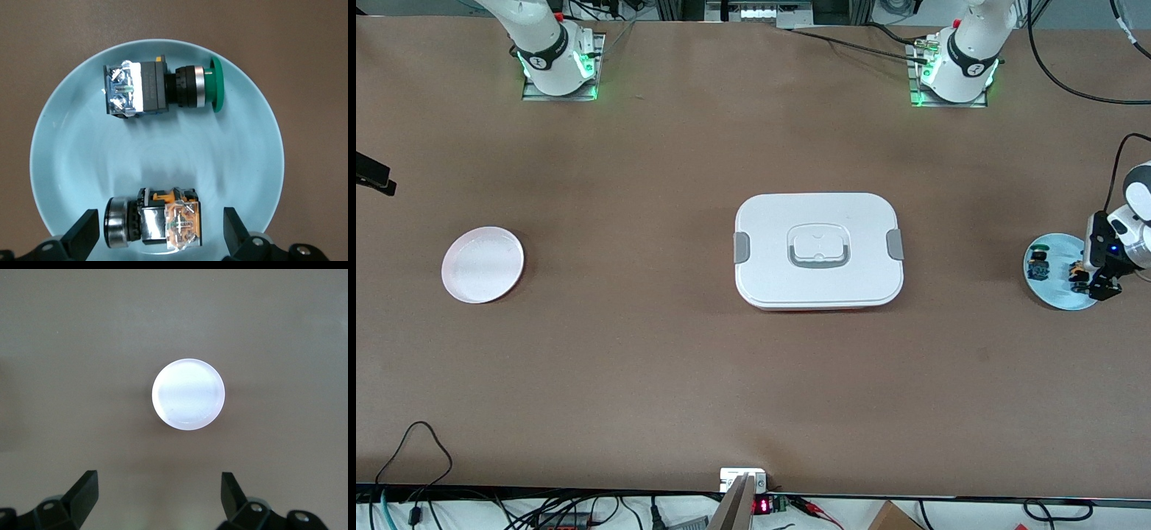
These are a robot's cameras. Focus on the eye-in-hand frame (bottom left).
Distance from the end of the fingers to the white plate located at [188, 394], please. [inches]
roughly 15.4 inches
